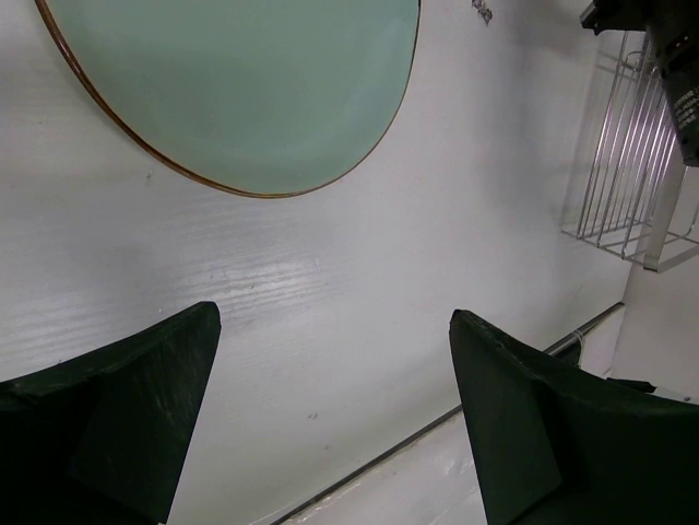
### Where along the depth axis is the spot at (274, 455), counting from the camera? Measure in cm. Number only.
31.2

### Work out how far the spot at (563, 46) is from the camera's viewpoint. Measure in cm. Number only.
41.4

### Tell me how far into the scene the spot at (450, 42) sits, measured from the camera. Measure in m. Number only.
0.311

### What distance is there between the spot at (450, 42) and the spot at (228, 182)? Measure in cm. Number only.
20.7

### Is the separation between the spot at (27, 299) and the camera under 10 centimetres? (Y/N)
N

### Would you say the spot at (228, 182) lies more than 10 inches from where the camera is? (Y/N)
N

